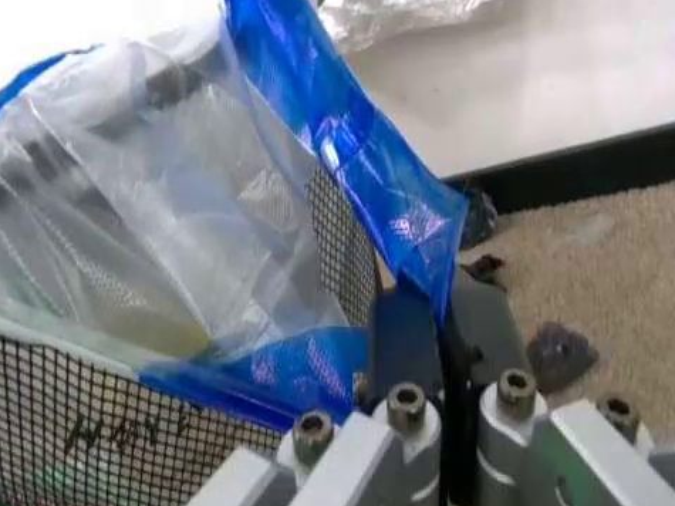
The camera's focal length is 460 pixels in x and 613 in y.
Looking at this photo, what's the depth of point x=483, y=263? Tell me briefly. In camera coordinates, point x=483, y=263 has a depth of 0.502 metres.
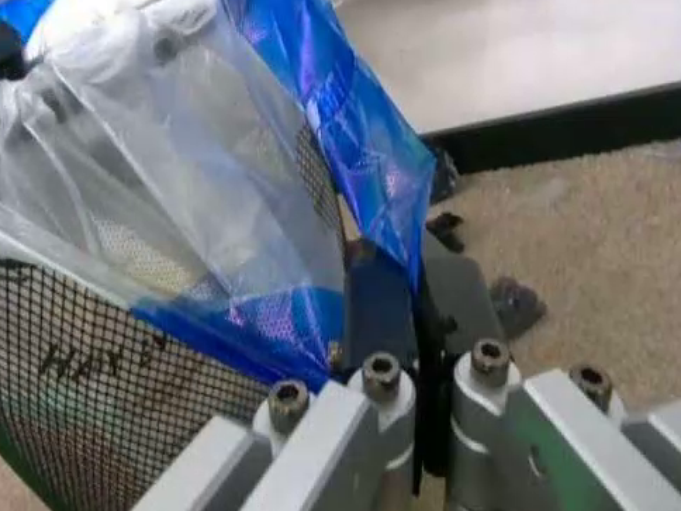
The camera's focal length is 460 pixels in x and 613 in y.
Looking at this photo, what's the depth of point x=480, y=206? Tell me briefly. In camera coordinates, point x=480, y=206 has a depth of 0.538 metres.
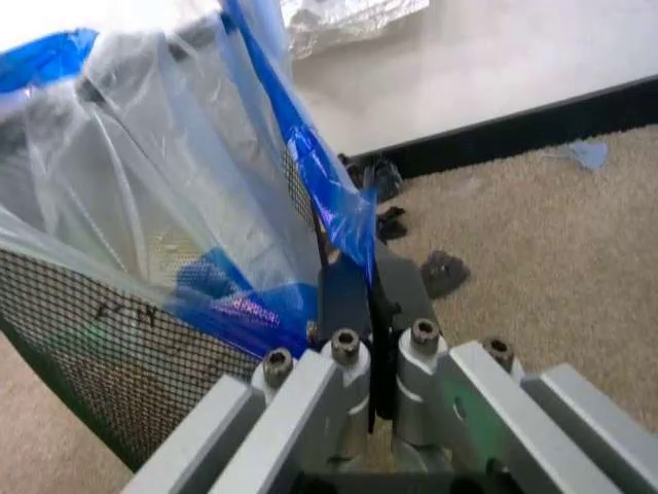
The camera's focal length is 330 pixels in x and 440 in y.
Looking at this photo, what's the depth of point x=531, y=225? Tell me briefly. In camera coordinates, point x=531, y=225 has a depth of 0.416 metres.
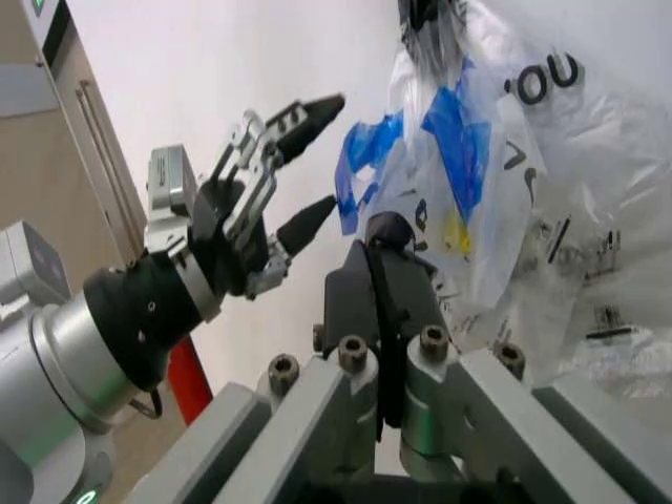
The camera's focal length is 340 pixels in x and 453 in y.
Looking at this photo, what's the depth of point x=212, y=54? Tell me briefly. In camera coordinates, point x=212, y=54 has a depth of 0.619 metres.
